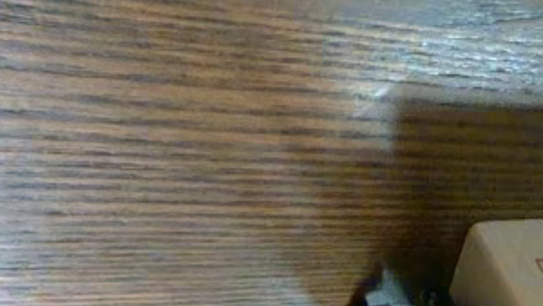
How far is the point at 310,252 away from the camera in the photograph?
0.088m

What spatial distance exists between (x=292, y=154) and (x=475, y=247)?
0.031 meters

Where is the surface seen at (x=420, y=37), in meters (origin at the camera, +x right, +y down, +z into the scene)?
(0.018, -0.014, 0.069)

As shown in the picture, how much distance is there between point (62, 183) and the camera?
0.254 feet

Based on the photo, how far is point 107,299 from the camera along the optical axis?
0.089 metres

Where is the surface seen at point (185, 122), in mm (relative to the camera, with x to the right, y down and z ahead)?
(-10, -4, 74)

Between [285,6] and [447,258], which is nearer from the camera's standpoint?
[285,6]

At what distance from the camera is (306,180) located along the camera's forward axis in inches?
3.16

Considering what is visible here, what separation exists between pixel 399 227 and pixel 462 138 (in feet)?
0.056

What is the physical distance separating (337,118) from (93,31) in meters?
0.030

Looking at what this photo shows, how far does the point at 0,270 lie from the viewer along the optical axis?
84mm

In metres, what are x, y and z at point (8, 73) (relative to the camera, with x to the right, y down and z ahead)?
(-0.028, -0.009, 0.069)

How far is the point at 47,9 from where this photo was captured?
0.214 ft

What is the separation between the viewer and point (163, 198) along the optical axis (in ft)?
0.262

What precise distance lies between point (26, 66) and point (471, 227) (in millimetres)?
63

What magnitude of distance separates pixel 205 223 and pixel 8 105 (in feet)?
0.091

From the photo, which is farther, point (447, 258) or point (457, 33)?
point (447, 258)

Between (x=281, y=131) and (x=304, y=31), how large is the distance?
1.4 centimetres

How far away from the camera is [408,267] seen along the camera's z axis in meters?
0.091

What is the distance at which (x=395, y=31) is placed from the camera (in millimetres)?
69
